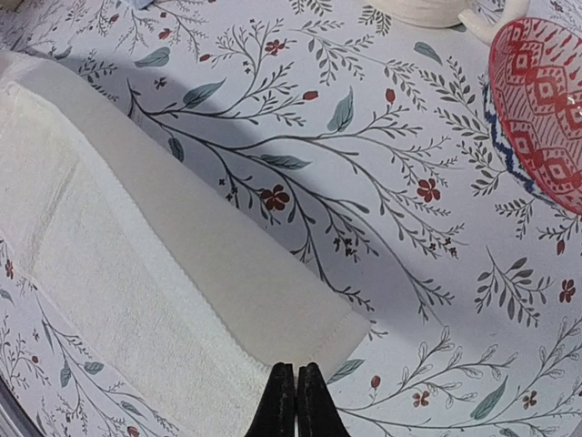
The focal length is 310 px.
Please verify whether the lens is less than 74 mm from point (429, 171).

no

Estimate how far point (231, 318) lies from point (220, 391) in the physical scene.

Just about 79 mm.

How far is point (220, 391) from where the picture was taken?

Point (220, 391) sits about 169 mm away.

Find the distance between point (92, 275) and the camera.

Maybe 190 mm.

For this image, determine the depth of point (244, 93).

Maybe 190 mm.

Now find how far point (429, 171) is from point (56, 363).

Around 318 mm.

